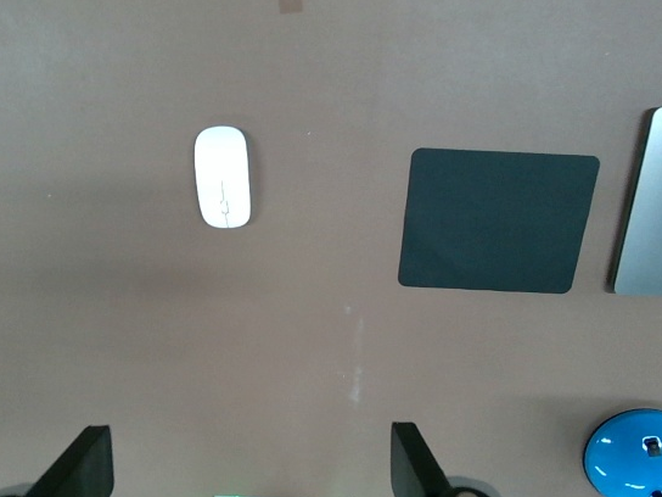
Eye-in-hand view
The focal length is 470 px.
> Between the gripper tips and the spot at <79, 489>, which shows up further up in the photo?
the gripper tips
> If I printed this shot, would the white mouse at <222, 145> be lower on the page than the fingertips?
no
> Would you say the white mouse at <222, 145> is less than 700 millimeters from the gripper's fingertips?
yes
